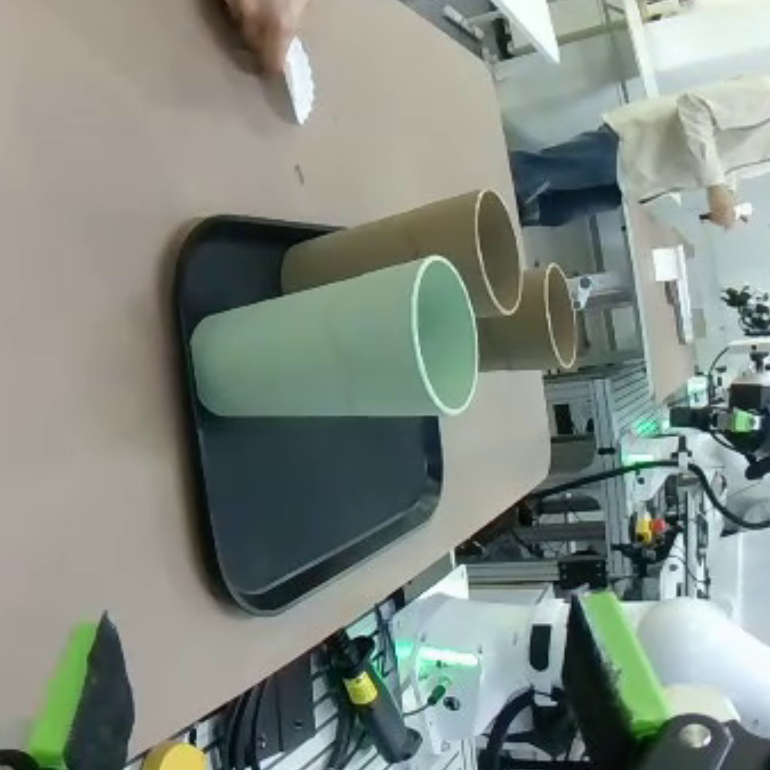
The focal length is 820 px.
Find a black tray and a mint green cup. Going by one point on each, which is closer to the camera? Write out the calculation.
Black tray: pixel (305, 494), depth ~ 58.8 cm
Mint green cup: pixel (380, 341), depth ~ 41.9 cm
Depths: 41.9 < 58.8
Closer to the camera: mint green cup
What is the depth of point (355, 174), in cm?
72.5
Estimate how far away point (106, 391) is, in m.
0.443
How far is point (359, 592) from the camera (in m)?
0.634
